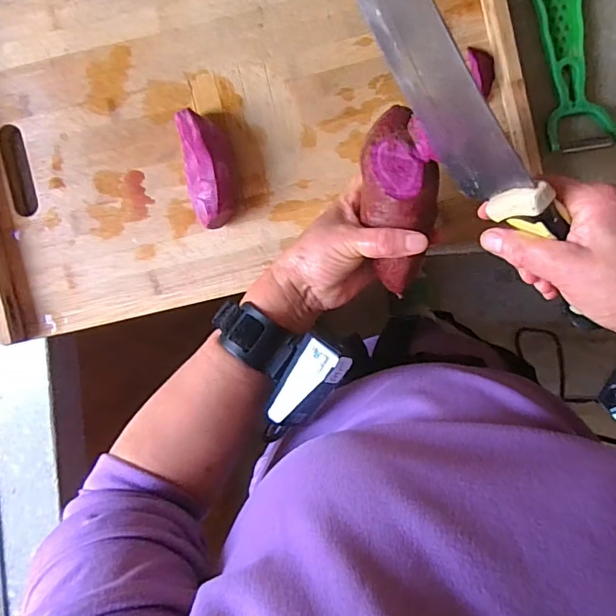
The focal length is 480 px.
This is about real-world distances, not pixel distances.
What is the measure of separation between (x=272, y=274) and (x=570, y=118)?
0.300 metres

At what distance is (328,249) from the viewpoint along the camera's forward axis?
0.331 m

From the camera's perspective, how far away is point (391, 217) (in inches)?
12.55

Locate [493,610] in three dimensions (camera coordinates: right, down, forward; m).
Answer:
(0.068, 0.109, 0.183)

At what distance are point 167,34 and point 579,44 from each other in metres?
0.362

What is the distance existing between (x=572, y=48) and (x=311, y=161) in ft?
0.817

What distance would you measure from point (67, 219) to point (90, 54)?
0.148 m

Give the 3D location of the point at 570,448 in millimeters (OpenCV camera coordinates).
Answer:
(139, 73, 257)

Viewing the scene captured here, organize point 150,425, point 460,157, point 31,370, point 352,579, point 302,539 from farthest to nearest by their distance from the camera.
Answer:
point 31,370 > point 150,425 > point 460,157 > point 302,539 > point 352,579

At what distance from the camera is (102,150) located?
42.5 cm

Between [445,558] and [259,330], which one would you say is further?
[259,330]

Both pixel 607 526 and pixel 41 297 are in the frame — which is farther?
pixel 41 297

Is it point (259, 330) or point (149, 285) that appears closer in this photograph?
point (259, 330)

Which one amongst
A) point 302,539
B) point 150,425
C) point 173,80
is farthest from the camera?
point 173,80

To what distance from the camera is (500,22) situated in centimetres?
37.4

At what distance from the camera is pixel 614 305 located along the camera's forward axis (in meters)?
0.244

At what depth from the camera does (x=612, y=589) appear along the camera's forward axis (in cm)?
18.6

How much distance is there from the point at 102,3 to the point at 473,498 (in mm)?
475

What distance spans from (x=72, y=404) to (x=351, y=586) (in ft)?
1.328

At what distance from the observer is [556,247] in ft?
0.840

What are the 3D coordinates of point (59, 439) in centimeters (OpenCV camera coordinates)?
(-23.9, 12.4, 48.5)

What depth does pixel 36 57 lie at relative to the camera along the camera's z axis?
1.362 feet

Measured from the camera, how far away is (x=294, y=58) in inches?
16.10
